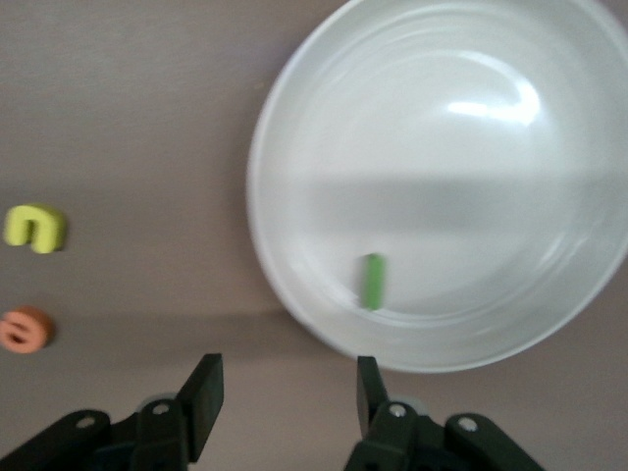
My fingers vs the plate at (444,137): how far apart, left to right?
a: left by 0.078 m b: right by 0.078 m
=> b
tcp to the plate at (444,137) along the approach axis, how far
a: 0.022 m b: 0.094 m c: 0.046 m
=> c
